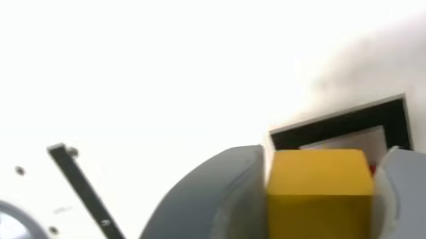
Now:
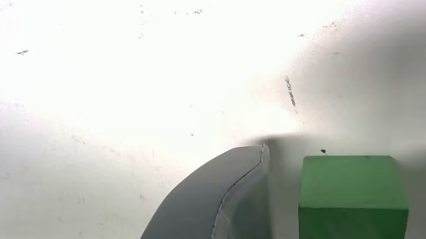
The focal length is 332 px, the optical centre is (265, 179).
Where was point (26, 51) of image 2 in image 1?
out of view
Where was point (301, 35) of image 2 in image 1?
out of view
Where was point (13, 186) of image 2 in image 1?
out of view
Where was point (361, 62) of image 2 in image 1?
out of view
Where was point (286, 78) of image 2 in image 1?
out of view
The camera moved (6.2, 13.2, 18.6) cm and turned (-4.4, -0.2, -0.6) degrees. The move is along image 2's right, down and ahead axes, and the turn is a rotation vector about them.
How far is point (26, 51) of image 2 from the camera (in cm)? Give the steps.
Match in image 1: out of view, so can't triangulate
Estimated depth ≈ 14.7 cm
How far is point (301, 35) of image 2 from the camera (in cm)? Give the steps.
Match in image 1: out of view, so can't triangulate
Estimated depth ≈ 12.7 cm
